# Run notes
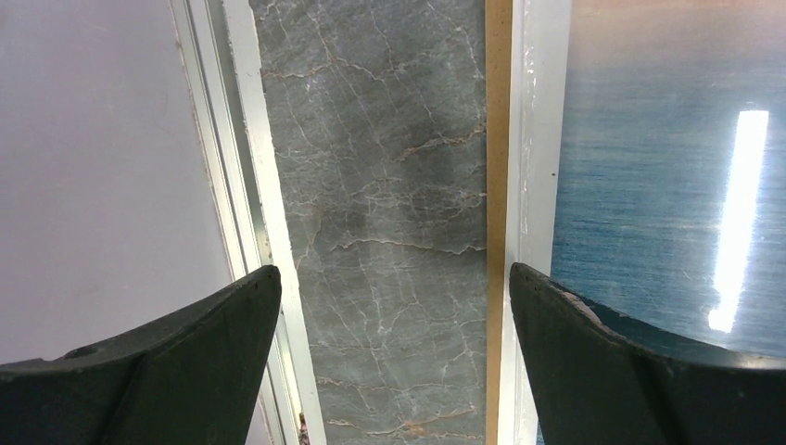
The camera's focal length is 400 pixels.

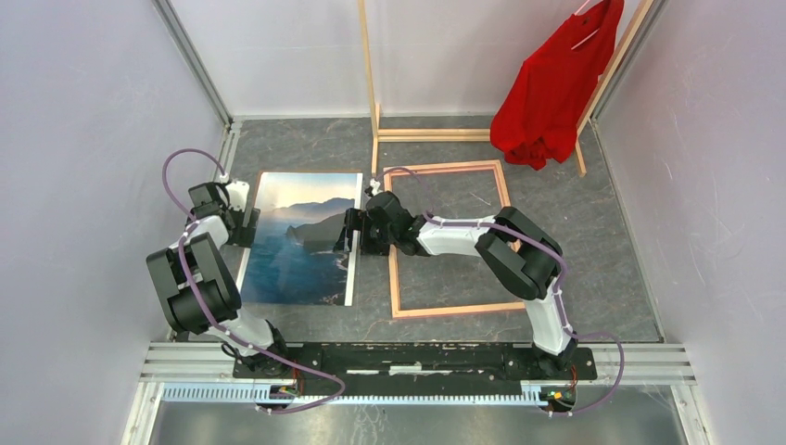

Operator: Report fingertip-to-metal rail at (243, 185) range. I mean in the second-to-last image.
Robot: My estimate: 0.102m.
